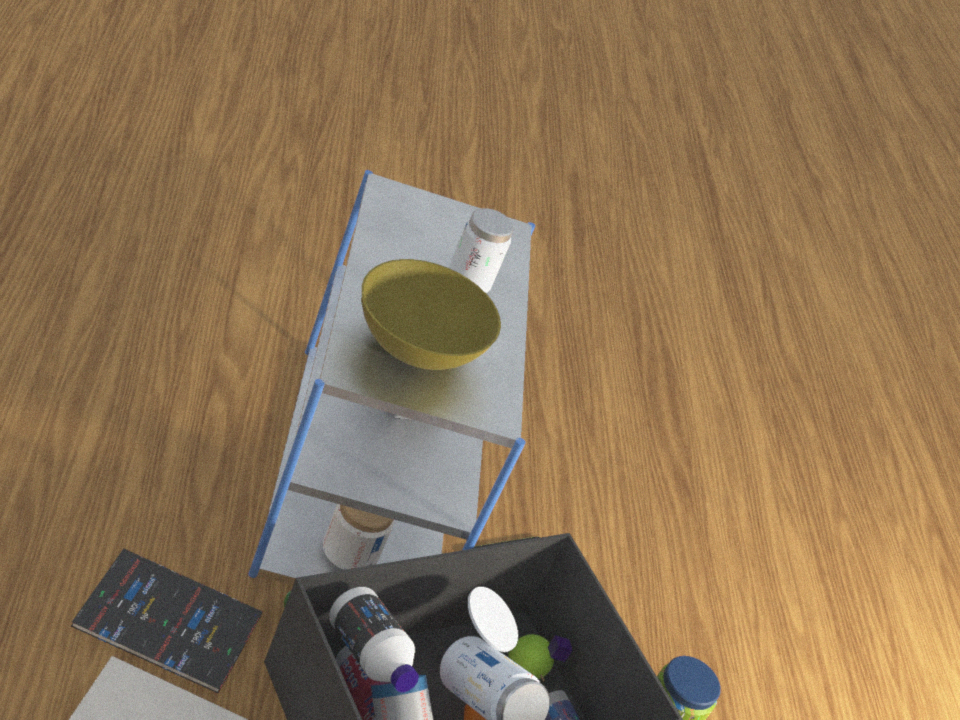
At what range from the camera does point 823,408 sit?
2530 millimetres

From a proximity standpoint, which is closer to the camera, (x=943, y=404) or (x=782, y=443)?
(x=782, y=443)

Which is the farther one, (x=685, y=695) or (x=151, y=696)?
(x=685, y=695)

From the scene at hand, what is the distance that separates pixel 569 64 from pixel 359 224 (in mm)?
1578

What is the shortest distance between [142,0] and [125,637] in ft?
5.364

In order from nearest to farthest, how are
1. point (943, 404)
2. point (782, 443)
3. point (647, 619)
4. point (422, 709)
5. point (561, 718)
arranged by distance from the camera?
point (422, 709)
point (561, 718)
point (647, 619)
point (782, 443)
point (943, 404)

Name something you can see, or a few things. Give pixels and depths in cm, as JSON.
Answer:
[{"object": "cube", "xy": [560, 648], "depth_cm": 176.1}, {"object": "bowl", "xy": [428, 314], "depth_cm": 172.4}]

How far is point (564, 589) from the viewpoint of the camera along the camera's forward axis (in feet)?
5.952

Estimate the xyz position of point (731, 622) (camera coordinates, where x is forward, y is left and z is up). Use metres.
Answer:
(2.024, -0.380, -0.396)

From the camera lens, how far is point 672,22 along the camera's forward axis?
3.685 meters

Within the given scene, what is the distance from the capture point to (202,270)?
2230 millimetres

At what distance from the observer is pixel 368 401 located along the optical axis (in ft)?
5.214

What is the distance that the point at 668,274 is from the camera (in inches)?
106.44

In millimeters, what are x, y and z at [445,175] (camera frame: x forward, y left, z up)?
(2704, 70, 372)

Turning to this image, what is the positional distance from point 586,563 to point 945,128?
248.8 centimetres

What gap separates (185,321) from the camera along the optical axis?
212.2 centimetres

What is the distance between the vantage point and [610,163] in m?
2.969

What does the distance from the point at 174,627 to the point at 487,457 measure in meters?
0.618
